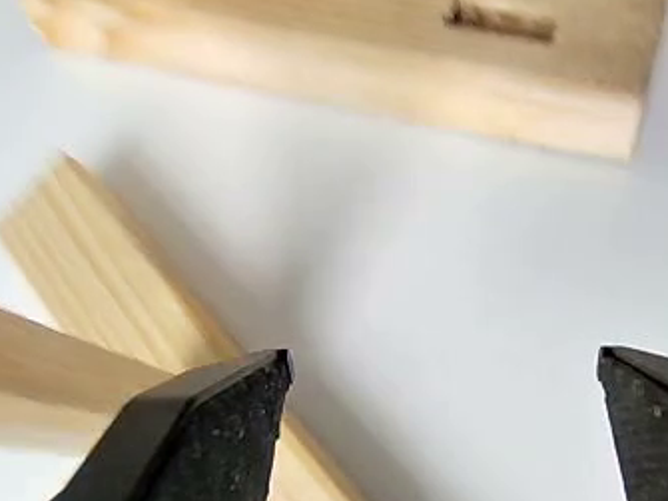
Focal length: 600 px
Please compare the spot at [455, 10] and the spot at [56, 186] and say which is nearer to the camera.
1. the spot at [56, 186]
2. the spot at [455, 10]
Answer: 2
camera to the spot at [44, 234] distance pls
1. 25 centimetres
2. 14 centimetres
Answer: 1
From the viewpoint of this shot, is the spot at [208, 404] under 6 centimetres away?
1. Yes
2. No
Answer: 2
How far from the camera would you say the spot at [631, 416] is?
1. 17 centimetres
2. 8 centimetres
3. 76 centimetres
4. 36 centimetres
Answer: 2
